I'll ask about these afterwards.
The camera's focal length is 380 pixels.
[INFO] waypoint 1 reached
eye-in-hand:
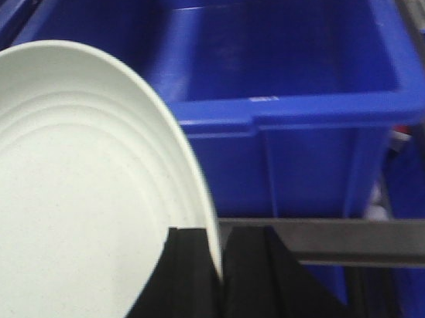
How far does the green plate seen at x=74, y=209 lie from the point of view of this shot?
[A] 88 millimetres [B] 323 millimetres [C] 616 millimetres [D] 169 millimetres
D
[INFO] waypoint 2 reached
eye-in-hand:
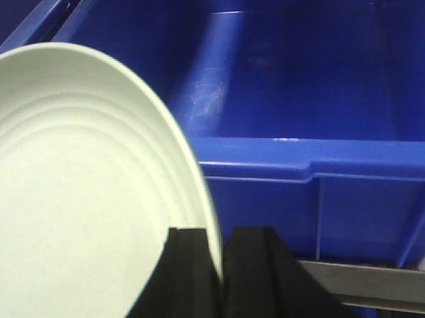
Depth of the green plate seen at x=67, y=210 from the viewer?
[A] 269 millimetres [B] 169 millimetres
B
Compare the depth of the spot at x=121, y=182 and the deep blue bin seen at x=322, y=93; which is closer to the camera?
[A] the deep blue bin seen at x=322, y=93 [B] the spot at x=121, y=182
B
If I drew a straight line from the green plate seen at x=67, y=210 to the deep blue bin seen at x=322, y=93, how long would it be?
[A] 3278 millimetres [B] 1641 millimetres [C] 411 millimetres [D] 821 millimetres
C
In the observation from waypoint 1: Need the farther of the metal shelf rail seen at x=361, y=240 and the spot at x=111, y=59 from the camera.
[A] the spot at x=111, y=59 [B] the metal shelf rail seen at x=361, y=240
B
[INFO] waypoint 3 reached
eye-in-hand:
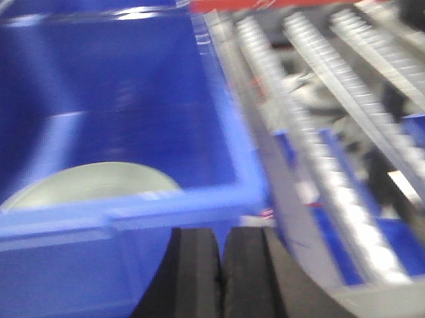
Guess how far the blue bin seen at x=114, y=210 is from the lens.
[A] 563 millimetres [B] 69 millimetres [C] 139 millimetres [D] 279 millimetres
D
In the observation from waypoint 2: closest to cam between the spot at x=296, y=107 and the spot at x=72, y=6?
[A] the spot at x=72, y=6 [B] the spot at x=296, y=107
A
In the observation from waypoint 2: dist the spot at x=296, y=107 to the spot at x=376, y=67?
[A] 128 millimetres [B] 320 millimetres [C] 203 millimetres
A
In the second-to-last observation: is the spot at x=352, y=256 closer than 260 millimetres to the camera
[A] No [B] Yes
A
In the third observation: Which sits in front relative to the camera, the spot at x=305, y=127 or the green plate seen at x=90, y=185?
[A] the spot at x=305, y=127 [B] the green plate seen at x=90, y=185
B
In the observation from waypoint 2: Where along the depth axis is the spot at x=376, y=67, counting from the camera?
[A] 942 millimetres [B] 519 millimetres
B
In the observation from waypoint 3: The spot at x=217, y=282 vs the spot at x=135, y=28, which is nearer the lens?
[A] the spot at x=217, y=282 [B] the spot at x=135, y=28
A
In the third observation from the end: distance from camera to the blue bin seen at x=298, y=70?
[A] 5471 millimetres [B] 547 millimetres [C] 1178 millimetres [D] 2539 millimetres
B
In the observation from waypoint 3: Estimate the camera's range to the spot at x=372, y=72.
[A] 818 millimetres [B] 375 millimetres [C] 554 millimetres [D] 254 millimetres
A
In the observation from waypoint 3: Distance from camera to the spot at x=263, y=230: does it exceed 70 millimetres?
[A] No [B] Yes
B
